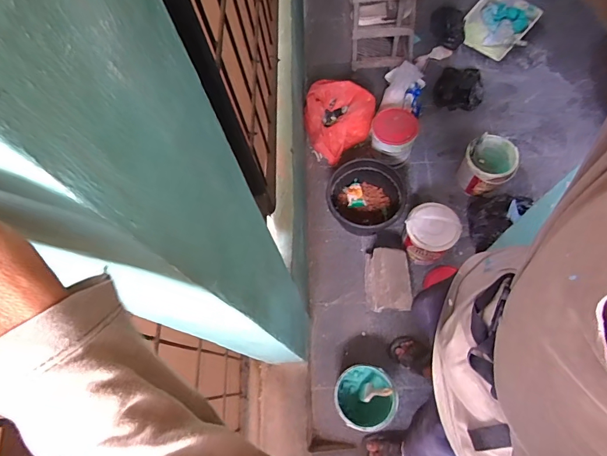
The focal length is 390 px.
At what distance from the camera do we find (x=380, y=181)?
1538mm

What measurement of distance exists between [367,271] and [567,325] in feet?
4.009

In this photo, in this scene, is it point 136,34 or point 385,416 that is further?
point 385,416

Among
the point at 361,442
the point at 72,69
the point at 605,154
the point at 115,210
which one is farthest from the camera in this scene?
the point at 361,442

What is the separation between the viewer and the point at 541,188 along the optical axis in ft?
5.346

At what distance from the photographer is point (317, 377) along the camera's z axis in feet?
4.663

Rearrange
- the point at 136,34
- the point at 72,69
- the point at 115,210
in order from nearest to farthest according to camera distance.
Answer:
the point at 72,69, the point at 115,210, the point at 136,34

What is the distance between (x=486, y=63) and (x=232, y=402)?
1.812 meters

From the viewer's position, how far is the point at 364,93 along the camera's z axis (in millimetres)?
1673

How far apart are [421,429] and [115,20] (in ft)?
2.497

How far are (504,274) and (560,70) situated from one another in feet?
5.855

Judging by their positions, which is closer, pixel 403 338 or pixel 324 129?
pixel 403 338

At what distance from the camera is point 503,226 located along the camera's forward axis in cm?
139.4

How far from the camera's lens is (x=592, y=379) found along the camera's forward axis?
24.1 cm

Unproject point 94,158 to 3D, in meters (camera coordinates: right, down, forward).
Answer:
(-0.100, -0.033, 0.186)

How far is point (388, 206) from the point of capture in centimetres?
154.5

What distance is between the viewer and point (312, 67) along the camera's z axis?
6.488 feet

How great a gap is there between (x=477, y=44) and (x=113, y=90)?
81.41 inches

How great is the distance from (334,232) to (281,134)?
58.4 centimetres

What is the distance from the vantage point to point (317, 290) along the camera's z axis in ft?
5.057

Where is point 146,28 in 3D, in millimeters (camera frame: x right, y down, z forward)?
(-98, -124, 241)

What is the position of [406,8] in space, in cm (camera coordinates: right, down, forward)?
(42.7, -90.6, 159.9)

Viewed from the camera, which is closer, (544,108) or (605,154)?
(605,154)
